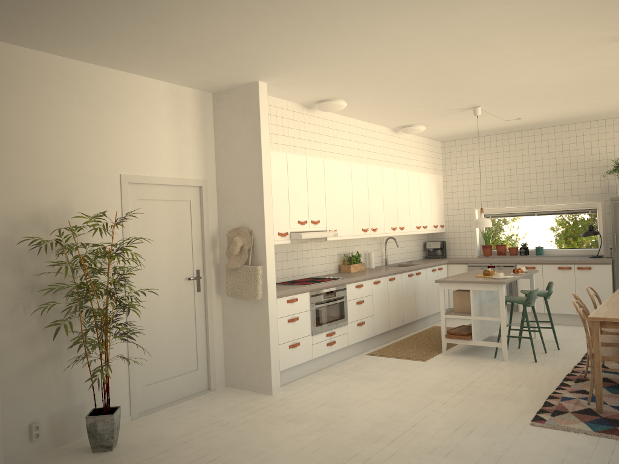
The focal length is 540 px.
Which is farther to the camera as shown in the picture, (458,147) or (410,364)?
(458,147)

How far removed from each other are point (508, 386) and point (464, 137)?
4.87 metres

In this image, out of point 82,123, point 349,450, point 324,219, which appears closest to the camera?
point 349,450

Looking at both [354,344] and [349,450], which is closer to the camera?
[349,450]

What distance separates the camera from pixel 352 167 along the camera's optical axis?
22.1 feet

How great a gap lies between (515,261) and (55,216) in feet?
20.6

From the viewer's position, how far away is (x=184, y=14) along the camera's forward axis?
3393mm

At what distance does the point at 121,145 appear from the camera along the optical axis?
4.44 metres

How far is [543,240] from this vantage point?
27.4 feet

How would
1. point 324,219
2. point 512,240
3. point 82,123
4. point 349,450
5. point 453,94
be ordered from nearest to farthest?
point 349,450 < point 82,123 < point 453,94 < point 324,219 < point 512,240

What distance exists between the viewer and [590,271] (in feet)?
24.0

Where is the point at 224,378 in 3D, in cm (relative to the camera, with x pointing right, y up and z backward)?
(-84, -148, -529)

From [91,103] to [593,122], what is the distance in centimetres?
682

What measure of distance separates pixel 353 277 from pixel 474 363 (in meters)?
1.60

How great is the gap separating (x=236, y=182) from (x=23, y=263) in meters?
2.01

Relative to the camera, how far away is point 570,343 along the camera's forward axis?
6452 millimetres

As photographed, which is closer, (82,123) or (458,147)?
(82,123)

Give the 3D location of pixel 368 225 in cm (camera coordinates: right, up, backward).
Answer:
(77, 3, -701)

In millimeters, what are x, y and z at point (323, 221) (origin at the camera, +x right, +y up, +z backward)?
(157, 77, -6178)

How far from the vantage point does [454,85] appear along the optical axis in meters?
5.42

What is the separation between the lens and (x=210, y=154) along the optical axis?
5254 mm

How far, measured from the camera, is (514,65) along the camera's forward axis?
4.82m

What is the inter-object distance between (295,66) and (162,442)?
3.16 meters
